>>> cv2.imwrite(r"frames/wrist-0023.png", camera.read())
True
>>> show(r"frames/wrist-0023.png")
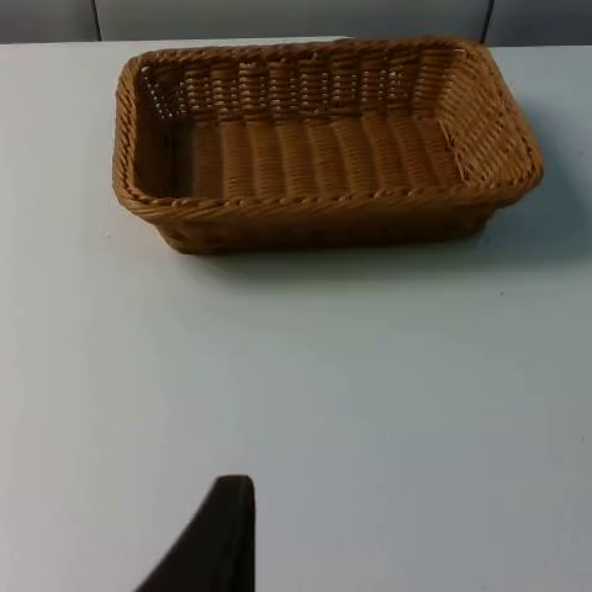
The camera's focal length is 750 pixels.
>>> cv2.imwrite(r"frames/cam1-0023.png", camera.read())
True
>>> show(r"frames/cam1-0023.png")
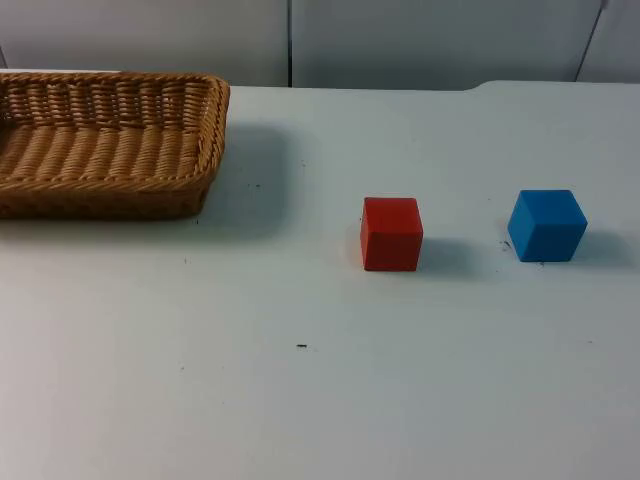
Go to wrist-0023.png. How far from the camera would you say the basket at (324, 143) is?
About 25.0 in.

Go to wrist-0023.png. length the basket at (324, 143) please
About 11.7 in.

